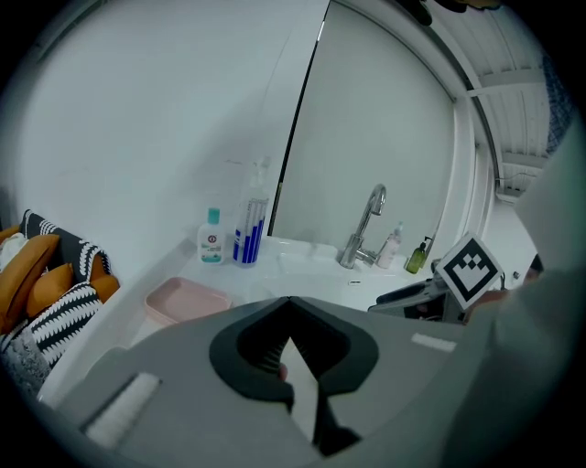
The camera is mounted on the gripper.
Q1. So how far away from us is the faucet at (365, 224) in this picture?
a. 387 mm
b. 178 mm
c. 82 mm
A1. a.

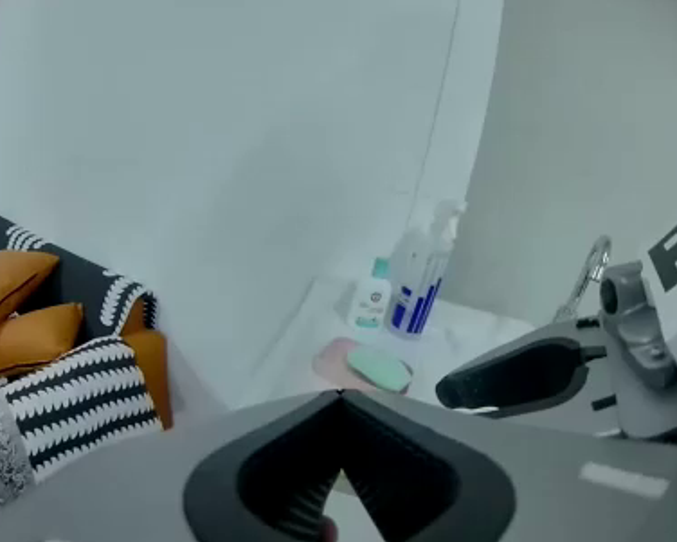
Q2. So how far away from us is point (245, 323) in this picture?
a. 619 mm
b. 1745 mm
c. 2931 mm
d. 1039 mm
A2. a.

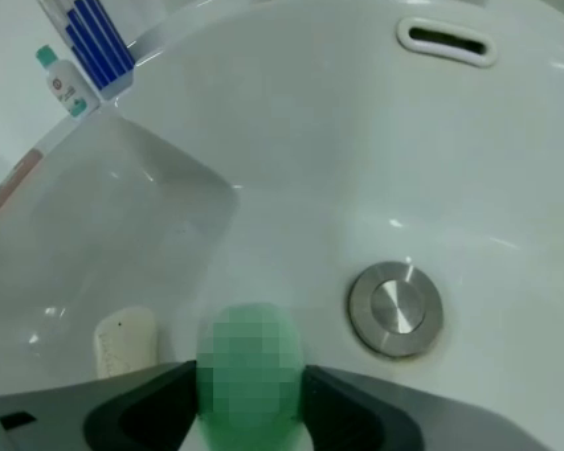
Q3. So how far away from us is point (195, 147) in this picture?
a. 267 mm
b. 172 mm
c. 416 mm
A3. b.

